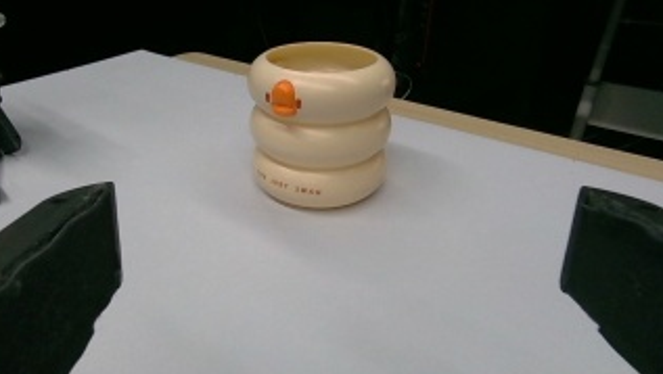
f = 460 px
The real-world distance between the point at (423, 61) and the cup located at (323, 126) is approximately 170 cm.
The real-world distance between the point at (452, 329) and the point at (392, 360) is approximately 4 cm.
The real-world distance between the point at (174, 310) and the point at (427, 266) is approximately 15 cm.
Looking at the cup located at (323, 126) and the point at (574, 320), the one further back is the cup located at (323, 126).
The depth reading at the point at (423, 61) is 188 cm.
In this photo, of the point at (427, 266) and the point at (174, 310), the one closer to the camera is the point at (174, 310).
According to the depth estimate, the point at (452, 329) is 24 cm from the camera.
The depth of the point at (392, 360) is 22 cm.
